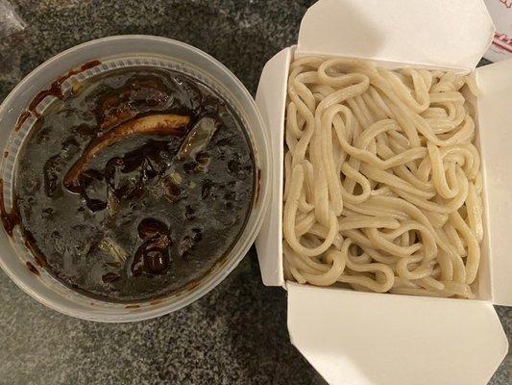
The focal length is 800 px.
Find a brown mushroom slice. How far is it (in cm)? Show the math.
Location: (123, 133)
Edges: (64, 176), (188, 116)
Apparent size = sqrt((188 - 64)**2 + (176 - 116)**2) = 138 px
True size ~ 5.6 cm
Depth = focal length * true size / apparent size = 800 * 5.6 / 138 = 32.5 cm
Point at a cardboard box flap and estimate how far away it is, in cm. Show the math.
Location: (277, 129)
Edges: (271, 285), (277, 54)
Apparent size = sqrt((277 - 271)**2 + (285 - 54)**2) = 231 px
True size ~ 9.9 cm
Depth = focal length * true size / apparent size = 800 * 9.9 / 231 = 34.3 cm
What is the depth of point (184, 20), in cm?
38.3
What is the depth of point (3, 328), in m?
0.360
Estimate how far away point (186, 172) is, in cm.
32.6
